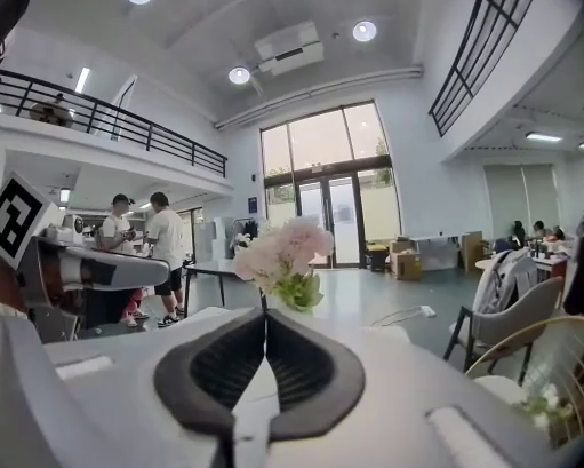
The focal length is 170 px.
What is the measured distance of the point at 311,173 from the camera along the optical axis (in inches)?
182.26

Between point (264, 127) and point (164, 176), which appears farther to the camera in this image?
point (264, 127)

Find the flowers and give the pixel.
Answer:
[281,259]

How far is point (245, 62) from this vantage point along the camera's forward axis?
344.9cm

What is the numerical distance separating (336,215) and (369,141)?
2168mm

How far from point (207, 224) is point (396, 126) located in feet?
19.862

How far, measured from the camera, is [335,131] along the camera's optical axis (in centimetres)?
437.5

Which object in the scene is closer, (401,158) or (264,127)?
(401,158)

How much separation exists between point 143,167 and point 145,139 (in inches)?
38.64

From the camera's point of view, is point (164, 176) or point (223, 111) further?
point (223, 111)

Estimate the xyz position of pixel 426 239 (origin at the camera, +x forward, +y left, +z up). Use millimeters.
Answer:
(3187, -2784, -146)

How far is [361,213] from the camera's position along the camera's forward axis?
428.8cm

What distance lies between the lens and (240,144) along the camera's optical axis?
16.760 feet

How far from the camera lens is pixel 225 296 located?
2.941 m

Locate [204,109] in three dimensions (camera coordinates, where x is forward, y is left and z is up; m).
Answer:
(4.194, 2.652, 3.910)

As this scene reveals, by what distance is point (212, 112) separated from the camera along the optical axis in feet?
14.766

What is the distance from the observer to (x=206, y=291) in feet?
10.643

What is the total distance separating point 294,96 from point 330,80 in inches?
43.23
